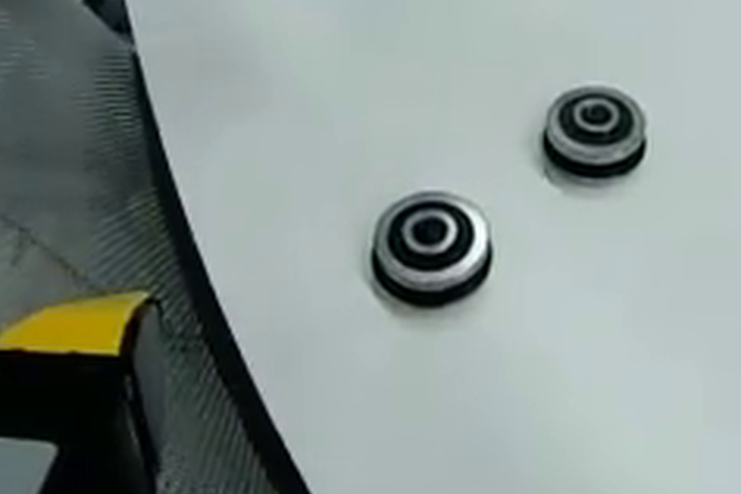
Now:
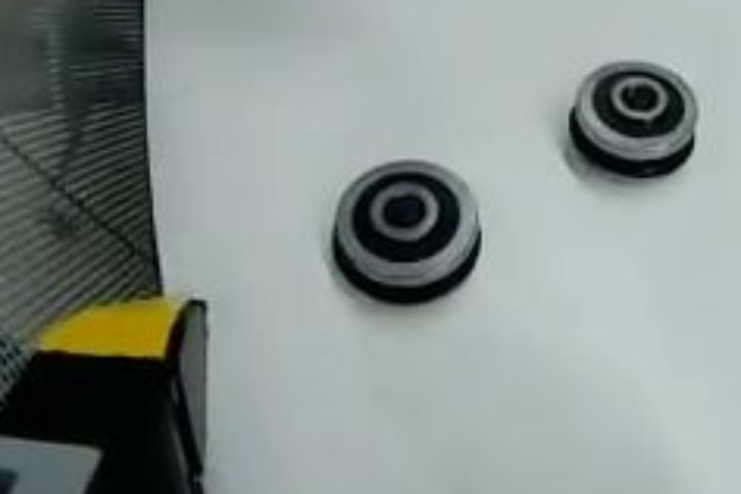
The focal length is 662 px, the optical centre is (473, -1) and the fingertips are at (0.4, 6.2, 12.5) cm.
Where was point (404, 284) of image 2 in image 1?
[433, 289]
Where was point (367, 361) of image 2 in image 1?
[414, 354]
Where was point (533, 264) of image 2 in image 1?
[531, 262]
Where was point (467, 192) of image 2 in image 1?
[475, 210]
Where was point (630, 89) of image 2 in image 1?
[587, 108]
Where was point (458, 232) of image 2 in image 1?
[473, 243]
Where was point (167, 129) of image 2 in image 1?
[194, 193]
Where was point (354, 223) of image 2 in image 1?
[390, 244]
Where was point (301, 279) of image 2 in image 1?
[345, 292]
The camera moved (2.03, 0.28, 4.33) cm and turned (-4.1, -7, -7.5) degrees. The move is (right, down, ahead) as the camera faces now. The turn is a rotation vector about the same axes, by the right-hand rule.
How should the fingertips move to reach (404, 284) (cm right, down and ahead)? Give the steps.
In image 1: (433, 289)
Lens distortion: large, but it has little effect on this depth
With the camera's turn undone = (433, 289) rotated by (4.1, 7, 7.5) degrees = (480, 231)
Disparity in x = 480 - 404 = 76 px
Pixels from centre = 480 - 473 = 7 px
Depth = (focal length · move right - pixels from centre · move ahead) / disparity = (662 · 2.03 - 7 · 4.33) / 76 = (1343.86 - 30.31) / 76 = 1313.55 / 76 = 17.3 cm
Right of the camera ≈ -1.9 cm
Down from the camera ≈ 8.0 cm
Offset = (right, down, depth) - fingertips = (-1.9, 8.0, 17.3) - (0.4, 6.2, 12.5) = (-2.3, 1.8, 4.8) cm
If I closed now, would that point be between the fingertips? no
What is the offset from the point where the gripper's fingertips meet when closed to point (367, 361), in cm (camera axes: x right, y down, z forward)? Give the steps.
In image 1: (414, 354)
Lens distortion: large, but it has little effect on this depth
With the camera's turn undone = (414, 354) rotated by (4.1, 7, 7.5) degrees = (455, 288)
Disparity in x = 455 - 367 = 88 px
Pixels from centre = 455 - 473 = -18 px
Depth = (focal length · move right - pixels from centre · move ahead) / disparity = (662 · 2.03 - (-18) · 4.33) / 88 = (1343.86 - (-77.94)) / 88 = 1421.8 / 88 = 16.2 cm
Right of the camera ≈ -2.9 cm
Down from the camera ≈ 10.1 cm
Offset = (right, down, depth) - fingertips = (-2.9, 10.1, 16.2) - (0.4, 6.2, 12.5) = (-3.3, 3.9, 3.7) cm
If I closed now, would that point be between the fingertips? no
